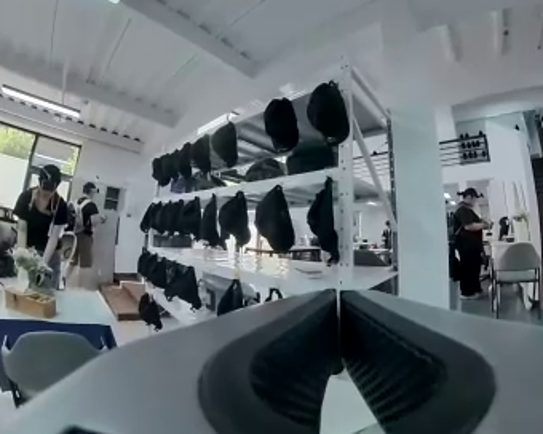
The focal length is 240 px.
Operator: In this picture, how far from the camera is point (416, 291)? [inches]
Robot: 38.8 in
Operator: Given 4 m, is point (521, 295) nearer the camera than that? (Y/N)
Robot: Y
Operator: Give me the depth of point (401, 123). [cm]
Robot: 105.2 cm
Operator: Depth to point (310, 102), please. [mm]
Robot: 804 mm
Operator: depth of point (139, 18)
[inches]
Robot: 55.9 in
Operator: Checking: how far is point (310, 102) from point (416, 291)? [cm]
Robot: 95.7 cm
